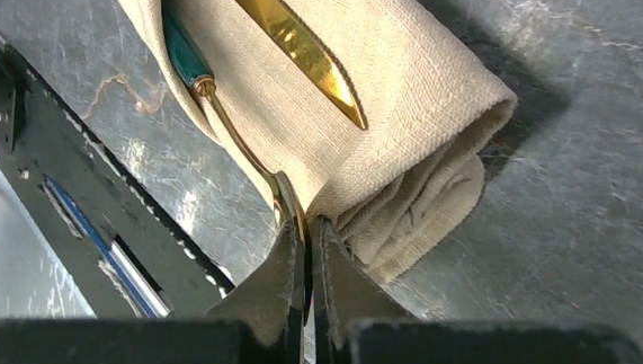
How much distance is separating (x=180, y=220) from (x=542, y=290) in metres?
0.184

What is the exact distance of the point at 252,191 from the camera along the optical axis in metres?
0.219

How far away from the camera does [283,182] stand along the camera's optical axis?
0.164 meters

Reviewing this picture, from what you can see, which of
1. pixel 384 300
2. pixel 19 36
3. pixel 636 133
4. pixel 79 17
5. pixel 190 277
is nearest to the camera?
pixel 384 300

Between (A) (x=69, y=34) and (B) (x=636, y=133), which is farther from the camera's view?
(A) (x=69, y=34)

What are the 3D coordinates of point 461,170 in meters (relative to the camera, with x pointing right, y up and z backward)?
(0.042, 0.003, -0.146)

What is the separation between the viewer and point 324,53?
157 millimetres

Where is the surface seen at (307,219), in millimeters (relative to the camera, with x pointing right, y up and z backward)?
(-4, -11, -146)

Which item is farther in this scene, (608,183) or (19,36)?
(19,36)

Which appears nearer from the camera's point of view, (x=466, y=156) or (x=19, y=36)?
(x=466, y=156)

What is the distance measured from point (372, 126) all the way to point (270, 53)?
54 mm

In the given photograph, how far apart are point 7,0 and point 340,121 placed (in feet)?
1.204

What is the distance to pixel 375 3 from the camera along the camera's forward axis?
0.138 m

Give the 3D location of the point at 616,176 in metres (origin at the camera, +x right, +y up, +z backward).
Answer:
(0.076, 0.001, -0.125)

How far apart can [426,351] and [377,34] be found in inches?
4.72

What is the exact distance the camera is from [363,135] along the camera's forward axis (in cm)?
15.2

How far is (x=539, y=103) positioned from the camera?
0.440ft

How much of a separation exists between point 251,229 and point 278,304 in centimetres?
14.2

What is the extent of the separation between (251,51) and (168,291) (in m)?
0.160

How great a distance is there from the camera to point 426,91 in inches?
5.07

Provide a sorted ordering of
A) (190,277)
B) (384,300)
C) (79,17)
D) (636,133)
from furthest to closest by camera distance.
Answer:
1. (79,17)
2. (190,277)
3. (636,133)
4. (384,300)

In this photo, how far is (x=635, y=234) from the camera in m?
0.124

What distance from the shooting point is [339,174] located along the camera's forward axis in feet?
0.481
